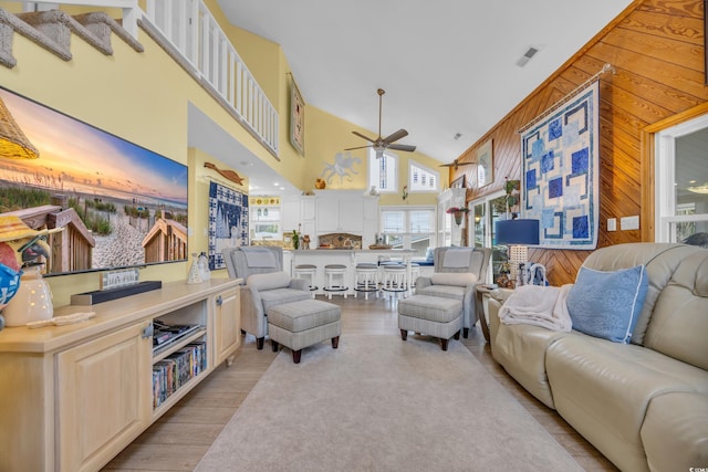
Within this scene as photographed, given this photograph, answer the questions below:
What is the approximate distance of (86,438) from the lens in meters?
1.13

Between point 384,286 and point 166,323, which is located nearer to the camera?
point 166,323

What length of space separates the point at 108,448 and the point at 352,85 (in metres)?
5.57

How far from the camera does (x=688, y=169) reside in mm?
2043

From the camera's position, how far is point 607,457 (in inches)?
53.4

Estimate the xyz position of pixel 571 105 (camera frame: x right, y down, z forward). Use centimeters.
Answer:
(217, -130, 290)

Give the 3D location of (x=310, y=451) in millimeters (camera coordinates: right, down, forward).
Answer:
(-225, 1112, 1496)

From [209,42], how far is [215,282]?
8.52 ft

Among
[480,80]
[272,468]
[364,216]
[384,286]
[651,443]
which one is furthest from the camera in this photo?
[364,216]

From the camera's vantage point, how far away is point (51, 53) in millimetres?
1431

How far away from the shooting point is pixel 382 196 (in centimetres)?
769

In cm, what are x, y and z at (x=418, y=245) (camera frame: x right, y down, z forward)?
(175, 27, 784)

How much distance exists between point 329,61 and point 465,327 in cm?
459

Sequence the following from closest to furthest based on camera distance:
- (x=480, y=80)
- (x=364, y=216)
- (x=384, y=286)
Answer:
(x=480, y=80)
(x=384, y=286)
(x=364, y=216)

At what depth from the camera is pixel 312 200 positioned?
718 cm

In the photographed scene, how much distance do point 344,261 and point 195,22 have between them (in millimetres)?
3840

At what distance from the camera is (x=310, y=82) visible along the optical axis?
6035mm

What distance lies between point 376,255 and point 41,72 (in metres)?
5.30

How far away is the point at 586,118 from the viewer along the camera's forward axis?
2.70m

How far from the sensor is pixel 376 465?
1.40m

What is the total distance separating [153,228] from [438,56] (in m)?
3.63

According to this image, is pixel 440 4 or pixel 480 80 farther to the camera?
pixel 480 80

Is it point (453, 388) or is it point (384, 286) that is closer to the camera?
point (453, 388)
